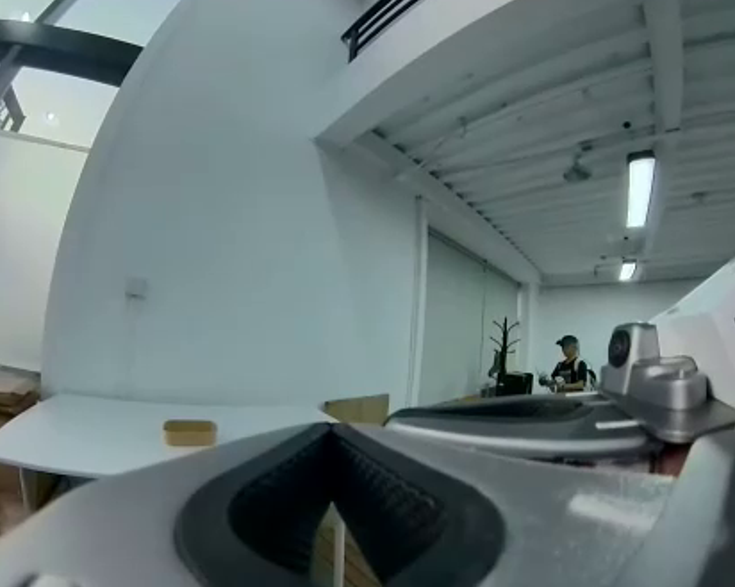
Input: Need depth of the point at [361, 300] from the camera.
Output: 1.78 m
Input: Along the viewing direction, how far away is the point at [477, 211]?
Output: 2.87 m
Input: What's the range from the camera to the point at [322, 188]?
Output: 1.60 m
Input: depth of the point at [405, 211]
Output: 2.19 m
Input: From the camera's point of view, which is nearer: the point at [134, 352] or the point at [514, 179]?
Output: the point at [134, 352]
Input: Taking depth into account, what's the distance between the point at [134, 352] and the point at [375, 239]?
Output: 1.60 m
